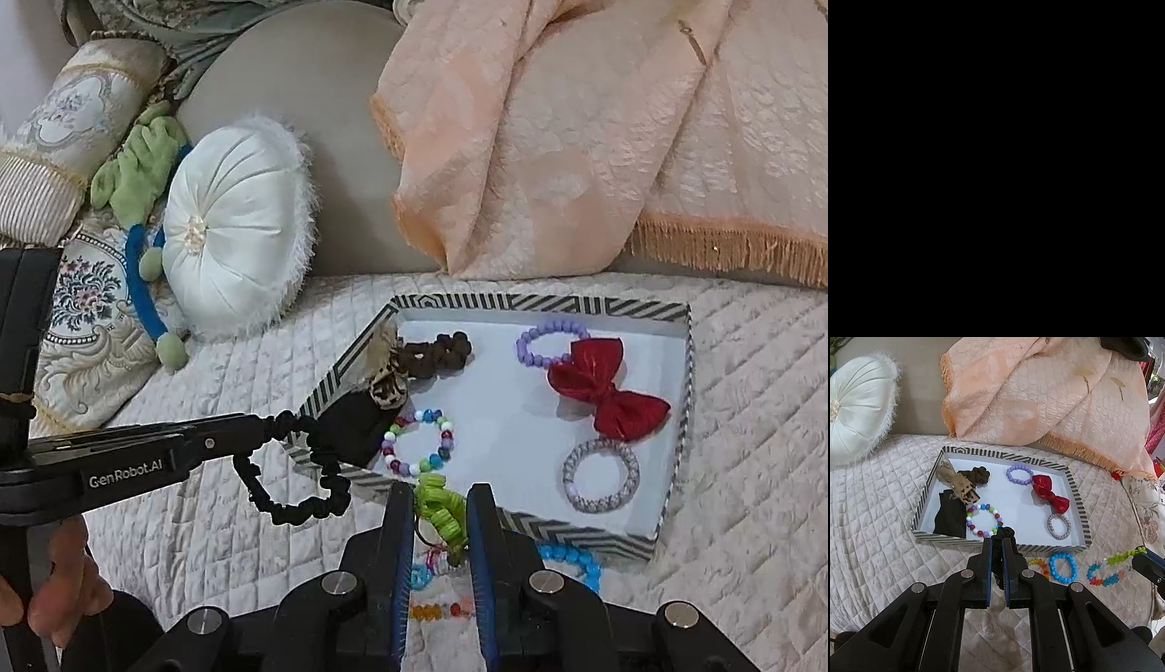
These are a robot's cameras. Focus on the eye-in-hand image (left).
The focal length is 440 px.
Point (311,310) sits 66.5 cm from the camera.
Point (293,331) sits 63.2 cm from the camera.
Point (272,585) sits 29.3 cm from the camera.
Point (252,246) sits 61.1 cm from the camera.
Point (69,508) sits 10.2 cm from the camera.
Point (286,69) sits 62.0 cm from the camera.
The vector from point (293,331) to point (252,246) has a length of 14.2 cm.
